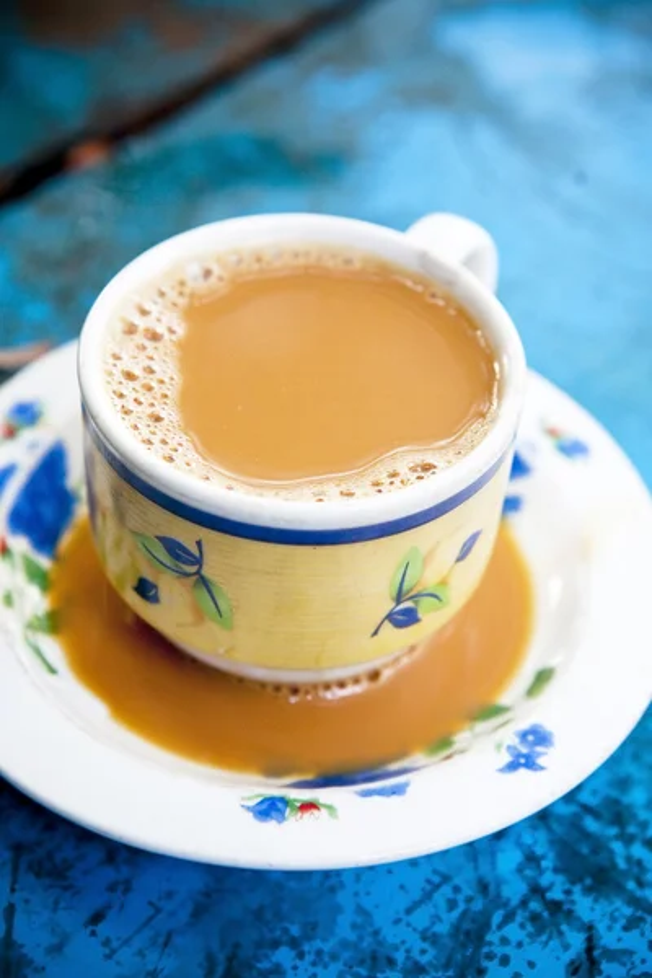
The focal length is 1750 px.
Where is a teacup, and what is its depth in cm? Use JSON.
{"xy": [300, 546], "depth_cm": 31.3}
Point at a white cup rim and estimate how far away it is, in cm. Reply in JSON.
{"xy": [303, 507], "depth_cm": 31.0}
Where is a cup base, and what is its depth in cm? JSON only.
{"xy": [290, 672], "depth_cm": 34.7}
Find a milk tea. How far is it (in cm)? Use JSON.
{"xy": [302, 372], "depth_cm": 35.1}
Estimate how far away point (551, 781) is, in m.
0.323
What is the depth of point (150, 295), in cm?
36.6
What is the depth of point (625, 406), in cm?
45.4
